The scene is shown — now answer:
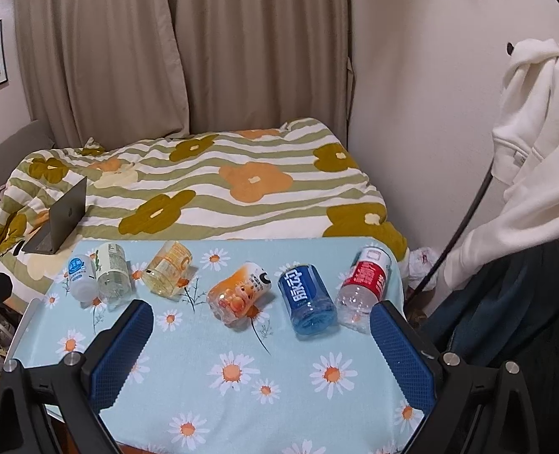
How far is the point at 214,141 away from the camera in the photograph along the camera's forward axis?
124.4 cm

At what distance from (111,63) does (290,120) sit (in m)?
1.238

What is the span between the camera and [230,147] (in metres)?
1.193

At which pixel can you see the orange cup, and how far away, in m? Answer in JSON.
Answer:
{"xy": [238, 294], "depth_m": 0.345}

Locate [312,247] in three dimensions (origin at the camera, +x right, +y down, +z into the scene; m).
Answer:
(0.064, 0.038, 0.492)

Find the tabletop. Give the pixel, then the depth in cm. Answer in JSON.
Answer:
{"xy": [301, 384], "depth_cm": 29.4}

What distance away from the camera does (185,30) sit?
1.050 metres

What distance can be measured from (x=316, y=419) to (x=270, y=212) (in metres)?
0.671

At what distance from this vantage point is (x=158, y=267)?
0.370 m

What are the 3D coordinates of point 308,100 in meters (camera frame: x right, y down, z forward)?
(0.200, -0.821, 1.532)

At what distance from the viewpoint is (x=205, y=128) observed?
150.9 cm

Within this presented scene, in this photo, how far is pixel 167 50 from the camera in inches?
41.28

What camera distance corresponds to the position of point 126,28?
94.5 cm

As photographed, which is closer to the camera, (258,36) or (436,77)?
(436,77)

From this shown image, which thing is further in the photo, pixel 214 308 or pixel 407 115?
pixel 407 115

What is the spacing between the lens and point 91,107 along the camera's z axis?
49.73 inches

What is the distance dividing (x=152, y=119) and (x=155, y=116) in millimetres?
32

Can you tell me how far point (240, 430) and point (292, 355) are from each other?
0.130 m

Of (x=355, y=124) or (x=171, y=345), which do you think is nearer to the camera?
(x=171, y=345)
